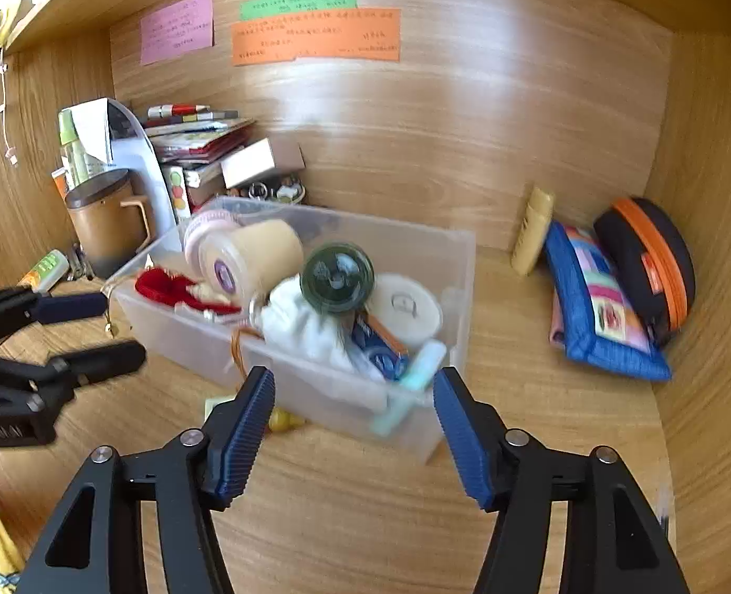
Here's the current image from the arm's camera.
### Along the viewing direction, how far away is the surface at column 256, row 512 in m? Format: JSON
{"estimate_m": 0.154}

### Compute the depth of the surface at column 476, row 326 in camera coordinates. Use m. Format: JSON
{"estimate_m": 0.283}

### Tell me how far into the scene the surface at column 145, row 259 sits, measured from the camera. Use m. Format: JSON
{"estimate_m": 0.225}

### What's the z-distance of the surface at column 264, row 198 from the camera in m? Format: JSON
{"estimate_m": 0.334}

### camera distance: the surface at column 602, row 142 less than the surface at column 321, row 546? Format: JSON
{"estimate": false}

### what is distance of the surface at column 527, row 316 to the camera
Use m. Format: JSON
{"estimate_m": 0.296}

